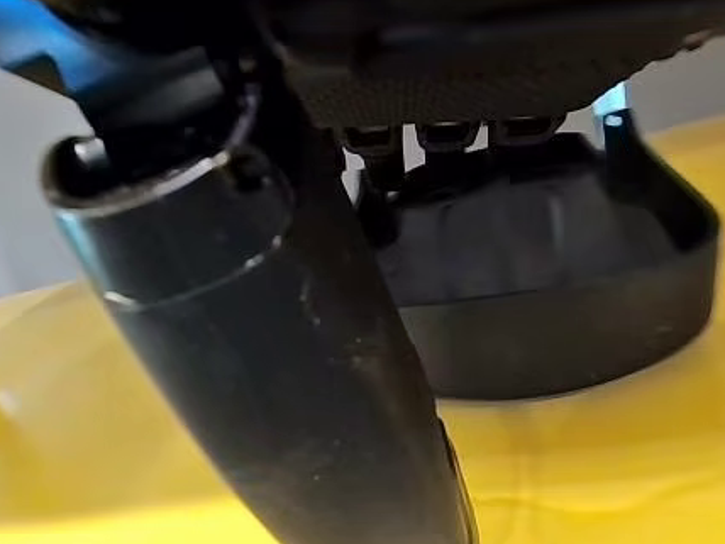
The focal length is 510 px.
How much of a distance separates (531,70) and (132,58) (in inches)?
1.77

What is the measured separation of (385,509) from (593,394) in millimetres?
108

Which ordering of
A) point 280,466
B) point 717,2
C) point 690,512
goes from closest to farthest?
point 717,2, point 280,466, point 690,512

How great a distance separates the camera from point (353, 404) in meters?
0.069

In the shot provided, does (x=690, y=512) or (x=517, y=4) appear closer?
(x=517, y=4)

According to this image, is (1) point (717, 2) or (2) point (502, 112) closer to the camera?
(1) point (717, 2)

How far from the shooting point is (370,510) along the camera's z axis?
0.075 m

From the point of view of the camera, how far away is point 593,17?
0.172 feet

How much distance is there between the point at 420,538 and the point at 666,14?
7.7cm

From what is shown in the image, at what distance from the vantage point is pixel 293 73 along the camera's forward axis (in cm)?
6.0

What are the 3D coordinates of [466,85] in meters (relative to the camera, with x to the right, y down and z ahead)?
(0.014, -0.024, 0.067)

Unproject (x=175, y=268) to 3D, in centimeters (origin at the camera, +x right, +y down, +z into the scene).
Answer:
(-2.1, 0.0, 5.8)

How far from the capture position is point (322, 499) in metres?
0.073

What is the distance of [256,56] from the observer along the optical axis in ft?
0.184

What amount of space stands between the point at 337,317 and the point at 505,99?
3.9cm

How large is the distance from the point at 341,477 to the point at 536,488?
0.080 meters

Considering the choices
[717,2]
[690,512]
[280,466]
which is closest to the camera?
[717,2]

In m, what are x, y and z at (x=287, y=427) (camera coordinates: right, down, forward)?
(-0.010, 0.021, 0.068)

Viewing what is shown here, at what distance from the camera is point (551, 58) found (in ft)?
0.199

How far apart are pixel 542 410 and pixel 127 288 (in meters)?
0.140

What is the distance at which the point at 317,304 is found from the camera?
6.4 cm

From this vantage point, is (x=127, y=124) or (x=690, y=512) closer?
(x=127, y=124)

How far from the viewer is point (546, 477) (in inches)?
5.71
